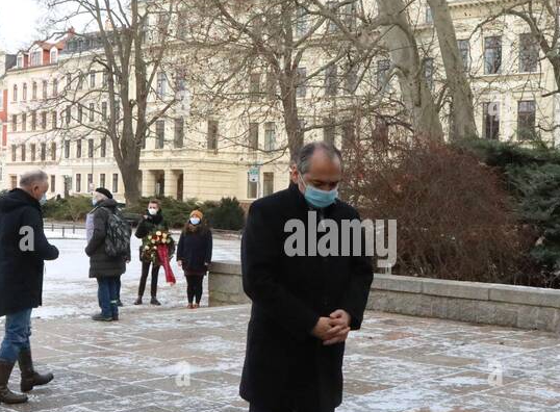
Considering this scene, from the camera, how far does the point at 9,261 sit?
7.78 metres

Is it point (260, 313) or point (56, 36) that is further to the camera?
point (56, 36)

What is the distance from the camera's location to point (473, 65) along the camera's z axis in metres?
29.7

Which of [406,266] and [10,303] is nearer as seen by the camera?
[10,303]

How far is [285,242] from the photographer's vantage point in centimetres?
404

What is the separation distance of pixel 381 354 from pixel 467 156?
4.88 metres

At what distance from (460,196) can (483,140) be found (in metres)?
2.04

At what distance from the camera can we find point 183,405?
753 centimetres

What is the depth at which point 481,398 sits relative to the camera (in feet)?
25.5

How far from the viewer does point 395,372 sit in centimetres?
906

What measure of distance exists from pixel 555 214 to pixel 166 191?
61349mm

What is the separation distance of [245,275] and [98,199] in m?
10.8

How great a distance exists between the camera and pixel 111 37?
173 feet

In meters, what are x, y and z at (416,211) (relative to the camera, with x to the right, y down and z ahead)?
(2.07, 0.09, 14.22)

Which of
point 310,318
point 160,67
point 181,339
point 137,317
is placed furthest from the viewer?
point 160,67

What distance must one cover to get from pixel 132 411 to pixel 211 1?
1876 cm

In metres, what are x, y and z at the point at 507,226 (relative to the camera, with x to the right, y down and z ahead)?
(3.36, 0.30, 13.82)

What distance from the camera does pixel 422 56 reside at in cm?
2246

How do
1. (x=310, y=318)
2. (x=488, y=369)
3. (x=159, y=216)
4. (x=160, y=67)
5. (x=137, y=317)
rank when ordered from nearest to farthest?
(x=310, y=318) → (x=488, y=369) → (x=137, y=317) → (x=159, y=216) → (x=160, y=67)

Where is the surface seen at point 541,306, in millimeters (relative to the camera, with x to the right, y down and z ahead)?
(3451, 1319, 12212)

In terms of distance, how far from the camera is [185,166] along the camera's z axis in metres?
72.9

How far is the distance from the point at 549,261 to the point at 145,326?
5.99 m

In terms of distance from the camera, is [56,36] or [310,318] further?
[56,36]
